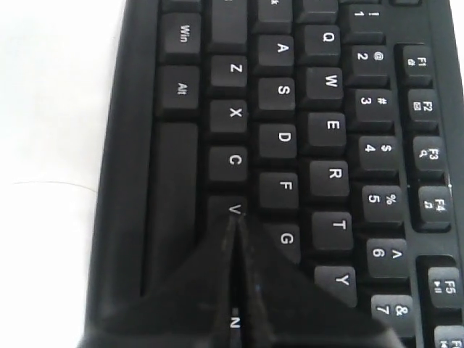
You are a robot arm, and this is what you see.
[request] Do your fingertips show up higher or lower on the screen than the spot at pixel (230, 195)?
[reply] Lower
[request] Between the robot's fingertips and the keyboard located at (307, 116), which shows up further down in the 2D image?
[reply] The robot's fingertips
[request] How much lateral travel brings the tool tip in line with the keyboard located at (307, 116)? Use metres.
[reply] 0.028 m to the right
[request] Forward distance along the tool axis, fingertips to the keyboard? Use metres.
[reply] 0.032 m
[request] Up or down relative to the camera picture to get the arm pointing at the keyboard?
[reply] Up
